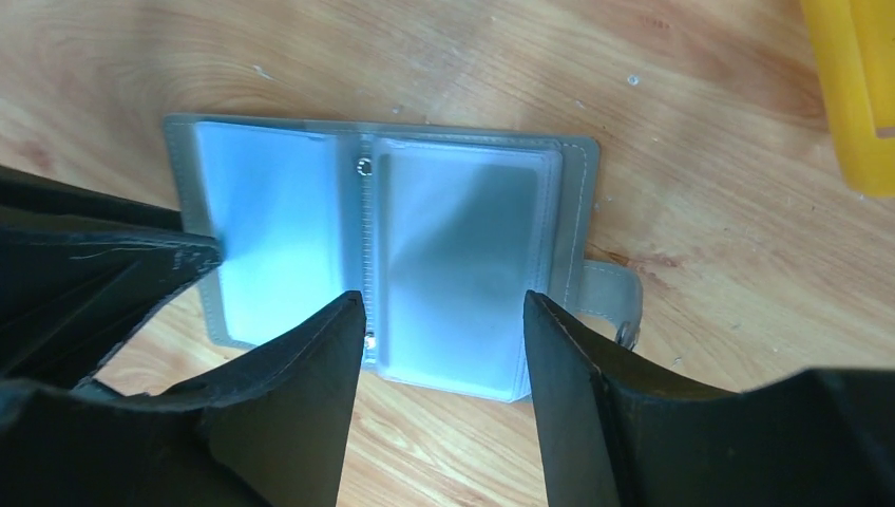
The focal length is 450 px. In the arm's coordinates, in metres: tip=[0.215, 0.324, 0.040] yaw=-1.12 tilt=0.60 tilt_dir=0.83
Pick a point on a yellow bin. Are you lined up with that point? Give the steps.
Yellow bin: pixel (850, 23)
Spot straight below the gripper: (443, 279)
Offset right in the image: about 0.097 m
Offset up in the image: about 0.079 m
Image right, in the arm's axes = (cos(yaw), sin(yaw)) = (cos(-1.12), sin(-1.12)) = (0.436, -0.900)
Image up, in the arm's axes = (-sin(yaw), cos(yaw)) = (0.900, 0.436)
Move = offset right * image right + offset up * image up = 0.097 * (0.436, -0.900) + 0.079 * (0.900, 0.436) = (0.113, -0.053) m
Target = tip + move = (0.215, 0.324) + (0.113, -0.053) = (0.328, 0.271) m
Distance to move = sqrt(0.113^2 + (-0.053)^2) = 0.125 m
Lined up (within 0.02 m)? 0.125 >= 0.02, so no
